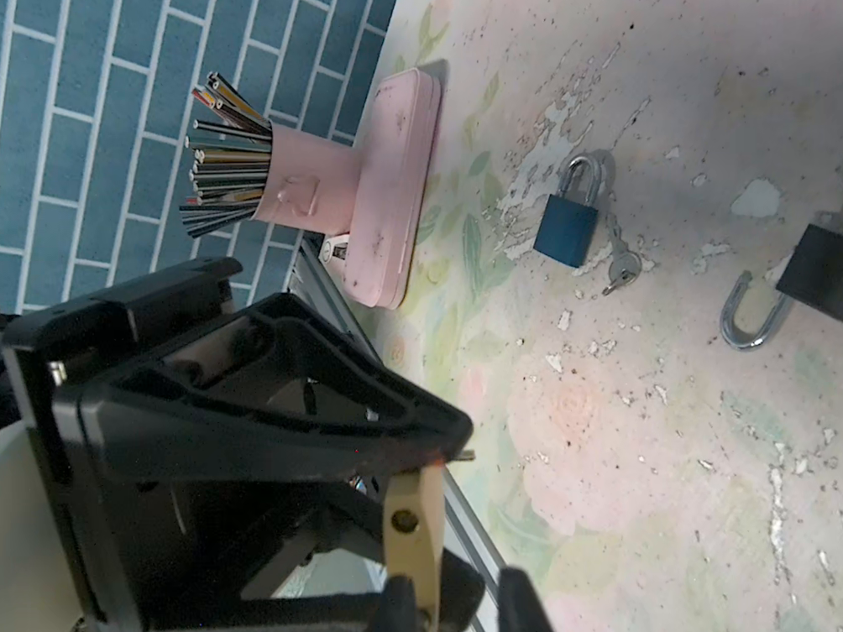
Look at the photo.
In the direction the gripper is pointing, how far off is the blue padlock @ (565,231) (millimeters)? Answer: 253 millimeters.
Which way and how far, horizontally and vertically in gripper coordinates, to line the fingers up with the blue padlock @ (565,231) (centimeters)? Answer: Right 7 centimeters, then down 4 centimeters.
